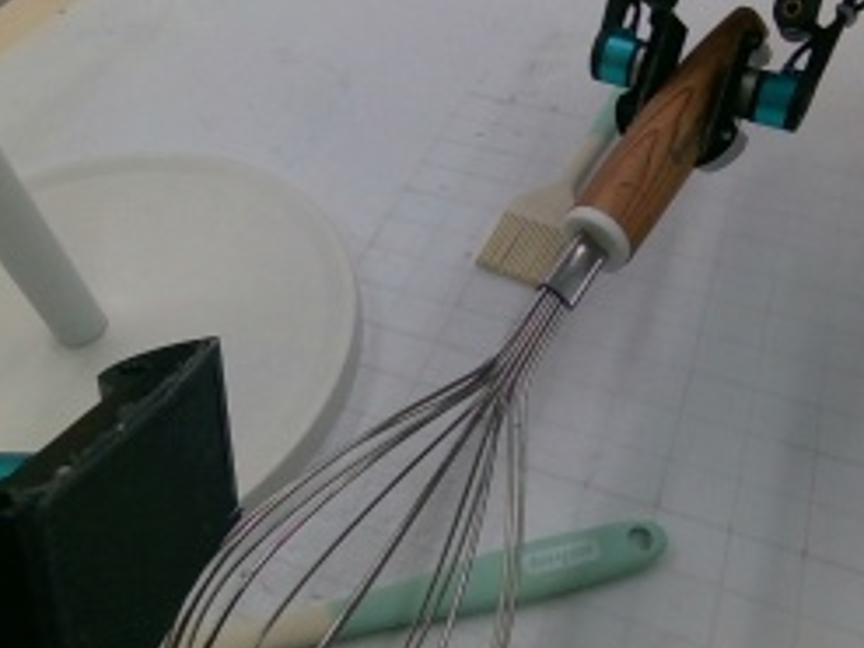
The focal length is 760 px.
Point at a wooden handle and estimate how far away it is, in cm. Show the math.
Location: (627, 194)
Edge pixels: (645, 111), (701, 153)
Size in the image = sqrt((701 - 645)^2 + (153 - 111)^2) = 70 px
Physical size ≈ 2.0 cm
Distance = focal length * physical size / size in the image = 760 * 2.0 / 70 = 21.7 cm
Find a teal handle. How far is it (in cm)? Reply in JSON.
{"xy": [582, 558], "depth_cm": 23.3}
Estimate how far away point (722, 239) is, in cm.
32.8
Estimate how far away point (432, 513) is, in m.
0.252
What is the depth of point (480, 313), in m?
0.304
